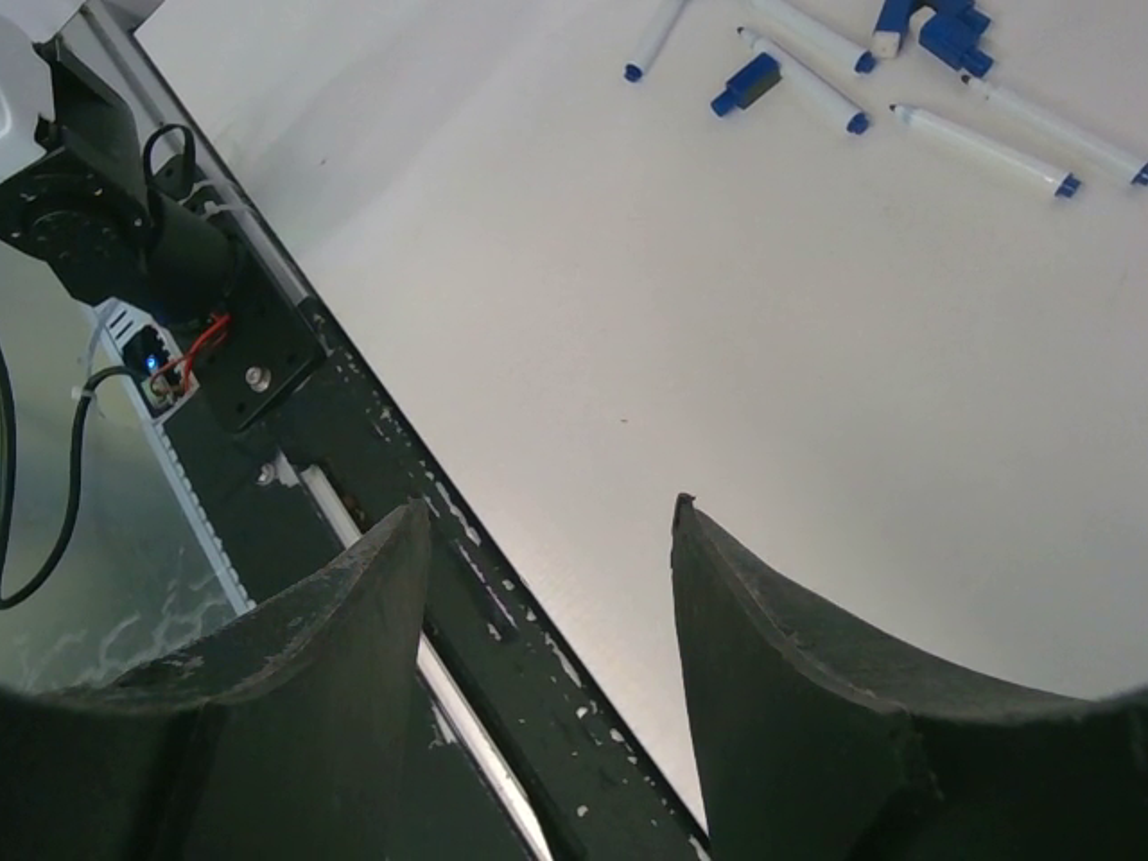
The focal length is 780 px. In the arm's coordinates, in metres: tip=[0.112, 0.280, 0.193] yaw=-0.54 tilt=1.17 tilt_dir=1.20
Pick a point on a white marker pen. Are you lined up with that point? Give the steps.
White marker pen: at (827, 103)
Going straight down, the gripper lands at: (716, 575)
Gap right in the image ≈ 0.062 m
Gap up in the image ≈ 0.214 m
Image right, in the arm's axes = (cos(yaw), sin(yaw)) = (cos(-0.54), sin(-0.54)) = (0.858, -0.514)
Image up, in the arm's axes = (-sin(yaw), cos(yaw)) = (0.514, 0.858)
Move = gap right × image right + gap up × image up = 0.062 × (0.858, -0.514) + 0.214 × (0.514, 0.858) = (0.163, 0.152) m
New position = tip + move = (0.112, 0.280) + (0.163, 0.152) = (0.275, 0.432) m
Length of the move = √(0.163² + 0.152²) = 0.223 m
Lined up (within 0.02 m)? 0.223 ≥ 0.02, so no
